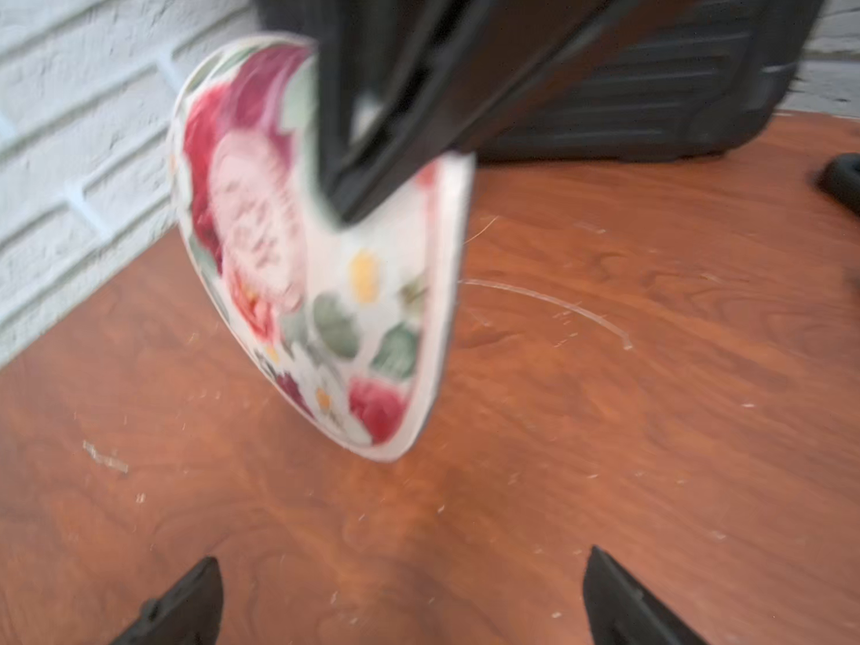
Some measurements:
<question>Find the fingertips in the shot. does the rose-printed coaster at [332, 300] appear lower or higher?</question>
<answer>higher</answer>
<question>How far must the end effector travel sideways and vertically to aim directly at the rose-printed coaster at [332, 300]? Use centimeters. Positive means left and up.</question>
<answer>(2.2, 4.8)</answer>
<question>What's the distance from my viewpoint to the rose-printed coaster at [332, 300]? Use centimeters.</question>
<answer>11.2</answer>
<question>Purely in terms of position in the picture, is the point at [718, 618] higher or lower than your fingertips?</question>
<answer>lower</answer>
